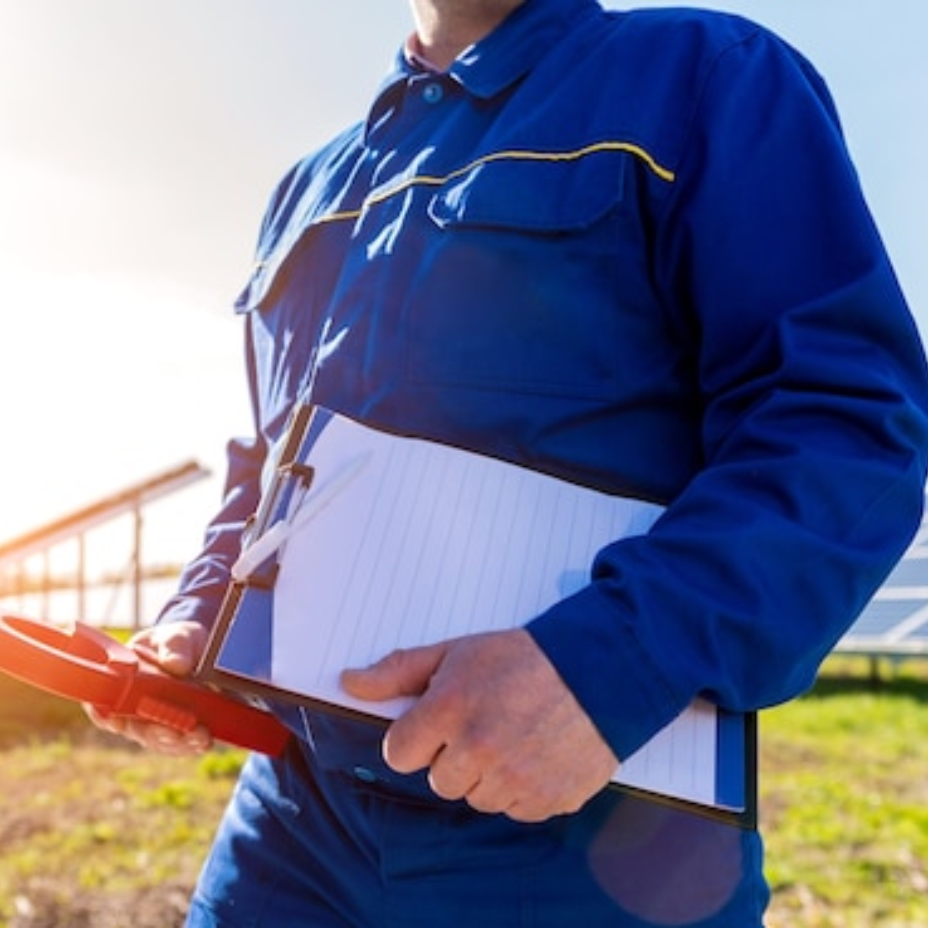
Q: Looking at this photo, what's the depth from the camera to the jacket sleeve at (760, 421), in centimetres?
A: 83.8
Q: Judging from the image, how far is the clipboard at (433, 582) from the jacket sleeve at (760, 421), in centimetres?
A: 19.6
